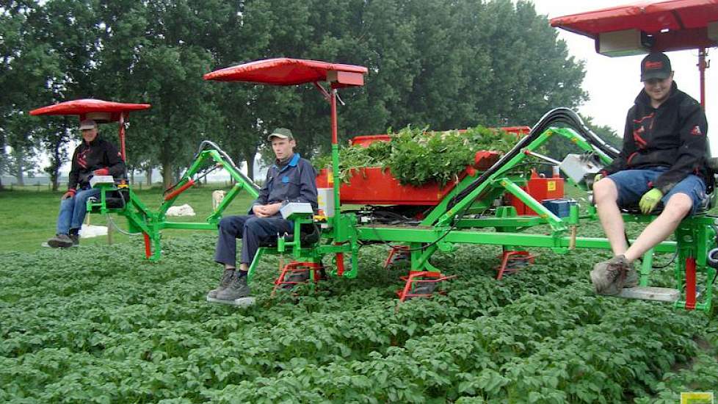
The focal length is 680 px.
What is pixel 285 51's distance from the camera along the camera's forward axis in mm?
36219

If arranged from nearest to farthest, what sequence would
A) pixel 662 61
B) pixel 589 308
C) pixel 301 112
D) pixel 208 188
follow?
pixel 662 61
pixel 589 308
pixel 301 112
pixel 208 188

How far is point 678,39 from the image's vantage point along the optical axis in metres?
5.68

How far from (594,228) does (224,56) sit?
953 inches

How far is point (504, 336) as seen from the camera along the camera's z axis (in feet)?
17.1

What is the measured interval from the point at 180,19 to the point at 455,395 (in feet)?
97.8

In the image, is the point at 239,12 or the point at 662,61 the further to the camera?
the point at 239,12

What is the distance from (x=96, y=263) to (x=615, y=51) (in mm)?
7692

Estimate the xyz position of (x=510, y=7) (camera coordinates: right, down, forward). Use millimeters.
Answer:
(11348, -14536, 51094)

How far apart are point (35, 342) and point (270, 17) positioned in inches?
1167

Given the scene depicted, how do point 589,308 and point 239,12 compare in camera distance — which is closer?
point 589,308

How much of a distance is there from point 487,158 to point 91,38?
2675 centimetres

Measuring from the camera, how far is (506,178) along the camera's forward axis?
689 cm

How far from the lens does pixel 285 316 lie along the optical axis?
21.3 ft

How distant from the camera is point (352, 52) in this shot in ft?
123

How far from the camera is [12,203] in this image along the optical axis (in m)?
25.5

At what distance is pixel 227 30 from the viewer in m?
33.5

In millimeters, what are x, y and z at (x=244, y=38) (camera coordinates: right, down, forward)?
(-5560, -7905, 33031)

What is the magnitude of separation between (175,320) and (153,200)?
2317cm

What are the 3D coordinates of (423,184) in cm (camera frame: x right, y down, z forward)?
(71, -19, 759)

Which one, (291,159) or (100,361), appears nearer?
(100,361)

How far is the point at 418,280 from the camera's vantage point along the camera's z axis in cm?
723

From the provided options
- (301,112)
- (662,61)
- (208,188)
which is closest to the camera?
(662,61)
